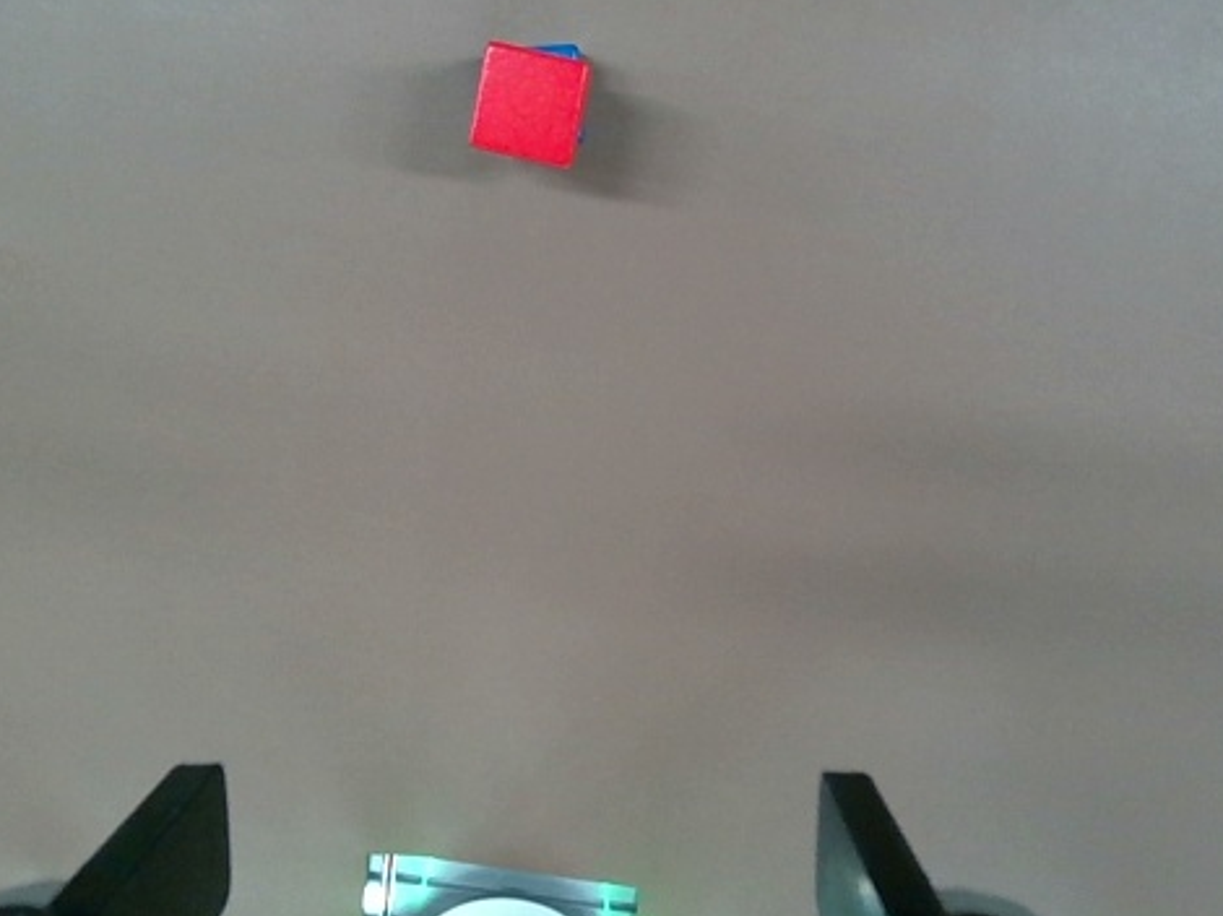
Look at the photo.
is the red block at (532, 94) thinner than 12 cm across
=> yes
